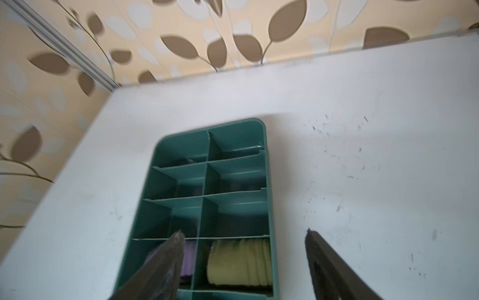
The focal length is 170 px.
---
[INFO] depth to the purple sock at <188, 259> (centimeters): 7.5
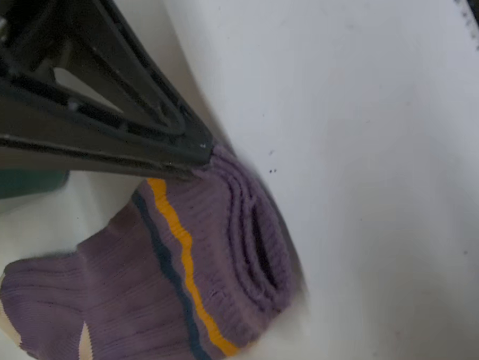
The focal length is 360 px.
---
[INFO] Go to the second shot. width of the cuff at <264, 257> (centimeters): 2.1
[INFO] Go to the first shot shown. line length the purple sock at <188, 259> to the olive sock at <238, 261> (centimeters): 18.0
